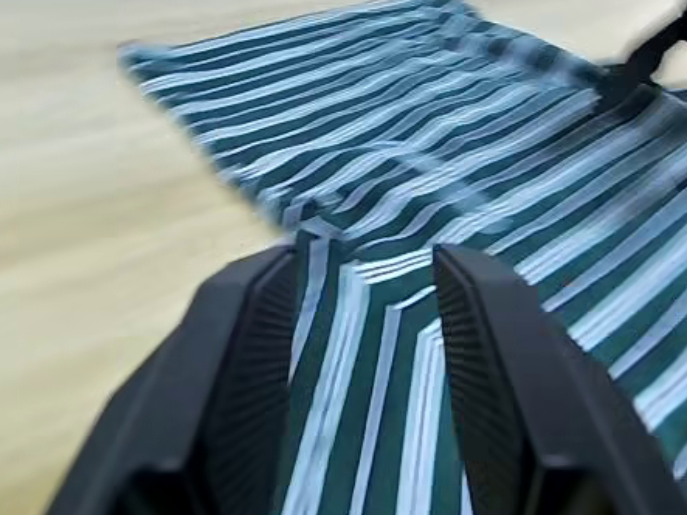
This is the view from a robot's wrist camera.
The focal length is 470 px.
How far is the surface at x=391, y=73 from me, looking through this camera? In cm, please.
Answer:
approx. 33.1 centimeters
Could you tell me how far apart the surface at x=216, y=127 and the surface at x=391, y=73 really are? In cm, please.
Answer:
approx. 13.6 centimeters
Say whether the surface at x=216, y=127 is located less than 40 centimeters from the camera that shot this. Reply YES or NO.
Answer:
YES
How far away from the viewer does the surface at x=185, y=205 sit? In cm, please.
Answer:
approx. 23.9 centimeters
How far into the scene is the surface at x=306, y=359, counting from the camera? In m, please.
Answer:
approx. 0.191 meters
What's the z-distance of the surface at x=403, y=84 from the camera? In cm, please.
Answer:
approx. 32.4 centimeters
